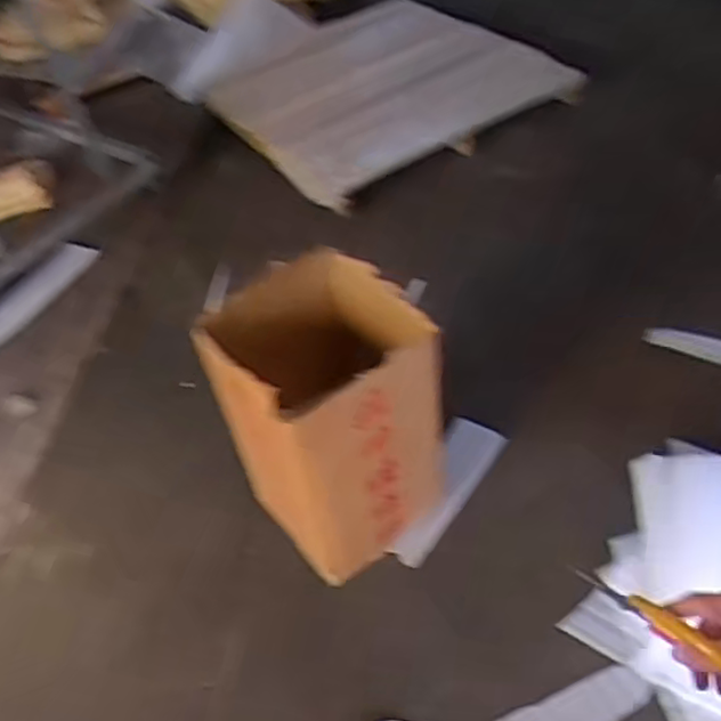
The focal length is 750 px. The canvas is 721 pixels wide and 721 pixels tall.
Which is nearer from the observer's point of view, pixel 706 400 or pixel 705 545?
pixel 705 545

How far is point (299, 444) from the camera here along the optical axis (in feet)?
3.76

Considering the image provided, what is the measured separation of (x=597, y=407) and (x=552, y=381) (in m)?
0.12

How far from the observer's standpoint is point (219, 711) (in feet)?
4.59

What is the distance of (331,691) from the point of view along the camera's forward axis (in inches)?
56.29

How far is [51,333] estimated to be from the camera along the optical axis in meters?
2.07

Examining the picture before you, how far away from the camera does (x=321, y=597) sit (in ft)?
4.96

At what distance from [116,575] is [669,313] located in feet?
4.71

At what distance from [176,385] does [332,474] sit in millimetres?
858

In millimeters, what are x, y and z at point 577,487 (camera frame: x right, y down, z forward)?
(467, 273, 1612)

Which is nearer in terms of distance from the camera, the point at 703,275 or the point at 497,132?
the point at 703,275

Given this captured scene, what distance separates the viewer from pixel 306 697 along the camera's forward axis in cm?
142.2

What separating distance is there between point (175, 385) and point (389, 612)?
830mm

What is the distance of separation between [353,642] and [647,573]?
1.877ft

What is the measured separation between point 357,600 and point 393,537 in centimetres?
14.6

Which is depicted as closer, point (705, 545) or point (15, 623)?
point (705, 545)

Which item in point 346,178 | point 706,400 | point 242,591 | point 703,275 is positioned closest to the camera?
point 242,591

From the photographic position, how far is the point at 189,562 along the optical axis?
1.51 metres

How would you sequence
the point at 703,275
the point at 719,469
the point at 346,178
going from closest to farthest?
the point at 719,469 → the point at 703,275 → the point at 346,178

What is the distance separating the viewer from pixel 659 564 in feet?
4.48

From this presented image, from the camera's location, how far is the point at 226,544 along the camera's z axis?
153.9cm

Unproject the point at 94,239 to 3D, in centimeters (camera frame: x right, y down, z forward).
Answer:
(-94.1, -42.9, 265.2)

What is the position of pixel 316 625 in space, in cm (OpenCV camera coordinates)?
(-8.7, 52.5, 148.5)
